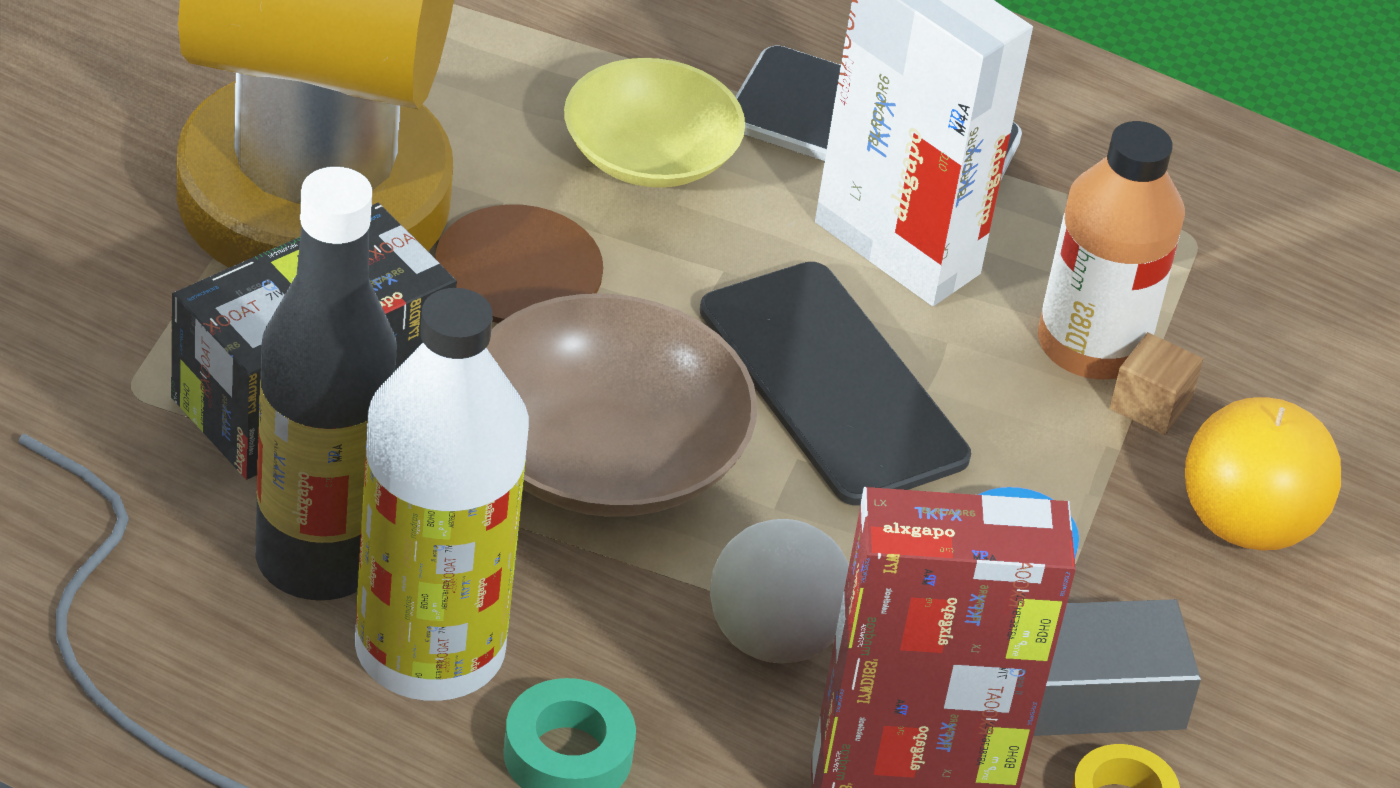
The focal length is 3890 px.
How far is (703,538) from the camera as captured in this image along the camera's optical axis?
1.860 meters

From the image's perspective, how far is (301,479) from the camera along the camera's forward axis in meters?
1.752

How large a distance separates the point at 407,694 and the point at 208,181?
0.321 metres

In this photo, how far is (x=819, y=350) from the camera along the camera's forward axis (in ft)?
6.388

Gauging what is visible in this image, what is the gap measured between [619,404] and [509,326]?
2.65 inches

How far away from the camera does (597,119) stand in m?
2.052

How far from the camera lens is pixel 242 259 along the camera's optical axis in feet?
6.371

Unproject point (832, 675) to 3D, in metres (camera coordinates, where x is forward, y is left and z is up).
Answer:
(1.707, -0.058, -0.123)

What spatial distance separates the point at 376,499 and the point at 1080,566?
14.56 inches

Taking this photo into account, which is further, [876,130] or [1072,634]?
[876,130]

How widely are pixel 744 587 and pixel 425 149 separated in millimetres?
341

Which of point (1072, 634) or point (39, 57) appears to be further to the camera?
point (39, 57)

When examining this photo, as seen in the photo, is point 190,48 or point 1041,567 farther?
point 190,48

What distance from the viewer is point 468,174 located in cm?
202.4

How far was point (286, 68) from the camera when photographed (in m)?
1.872

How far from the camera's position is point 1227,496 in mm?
1852

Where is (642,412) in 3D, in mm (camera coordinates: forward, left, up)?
(1910, 28, -9)
